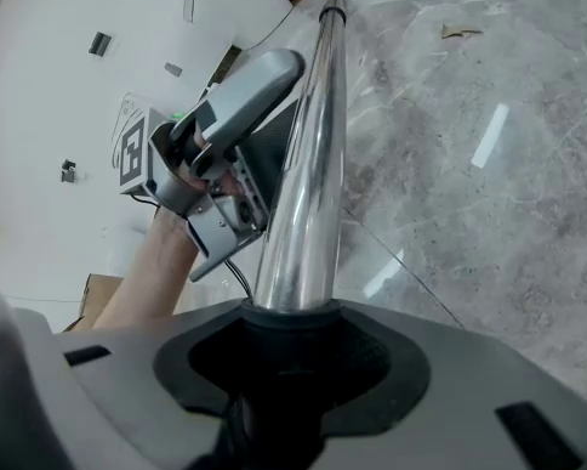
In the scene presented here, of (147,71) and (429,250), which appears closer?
(429,250)

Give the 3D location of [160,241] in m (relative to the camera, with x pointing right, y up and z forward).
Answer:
(-0.137, -0.010, 0.167)

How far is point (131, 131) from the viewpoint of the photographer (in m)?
0.115

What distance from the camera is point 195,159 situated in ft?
0.384

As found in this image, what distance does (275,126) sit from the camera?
0.164 meters

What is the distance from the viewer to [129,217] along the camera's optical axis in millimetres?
1586

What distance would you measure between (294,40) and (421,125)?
0.572 metres

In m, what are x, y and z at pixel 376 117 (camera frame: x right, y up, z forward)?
(0.106, 0.145, 0.190)

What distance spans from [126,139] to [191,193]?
0.098 m

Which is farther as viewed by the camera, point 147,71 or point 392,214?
point 147,71

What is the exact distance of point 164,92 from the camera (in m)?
1.028

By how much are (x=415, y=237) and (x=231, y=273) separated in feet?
1.142

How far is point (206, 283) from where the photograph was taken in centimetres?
48.7

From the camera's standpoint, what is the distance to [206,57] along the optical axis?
0.978 meters

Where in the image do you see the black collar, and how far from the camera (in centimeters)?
[290,323], 7.3 centimeters

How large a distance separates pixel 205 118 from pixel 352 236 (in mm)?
179

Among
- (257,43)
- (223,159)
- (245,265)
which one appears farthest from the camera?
(257,43)

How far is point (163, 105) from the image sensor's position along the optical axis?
109.0cm
